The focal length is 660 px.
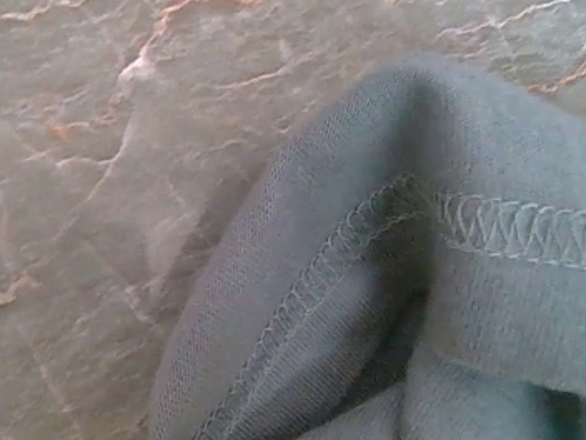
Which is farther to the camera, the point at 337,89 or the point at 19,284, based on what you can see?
the point at 337,89

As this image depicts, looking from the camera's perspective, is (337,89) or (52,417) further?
(337,89)

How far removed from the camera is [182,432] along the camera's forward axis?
0.291 feet

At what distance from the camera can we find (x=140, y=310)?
3.71 inches

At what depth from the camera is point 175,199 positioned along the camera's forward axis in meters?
0.098

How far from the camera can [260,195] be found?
96mm

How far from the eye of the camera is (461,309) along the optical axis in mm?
97

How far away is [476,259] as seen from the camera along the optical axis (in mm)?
96

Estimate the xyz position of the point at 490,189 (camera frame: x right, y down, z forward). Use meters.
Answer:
(0.027, -0.004, 0.097)

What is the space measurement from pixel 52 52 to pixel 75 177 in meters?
0.019

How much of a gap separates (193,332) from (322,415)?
0.080ft

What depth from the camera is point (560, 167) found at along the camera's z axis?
10.2 cm

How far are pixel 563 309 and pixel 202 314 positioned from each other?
5.1cm

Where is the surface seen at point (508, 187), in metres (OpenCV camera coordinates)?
(0.030, -0.004, 0.098)

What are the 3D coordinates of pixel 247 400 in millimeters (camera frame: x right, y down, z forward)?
(-7, 26, 92)

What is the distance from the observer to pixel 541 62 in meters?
0.123

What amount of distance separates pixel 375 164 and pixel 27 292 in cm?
5.4

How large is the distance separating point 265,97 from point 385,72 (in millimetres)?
18

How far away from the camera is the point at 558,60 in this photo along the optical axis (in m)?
0.125

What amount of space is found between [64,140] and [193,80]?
22 millimetres
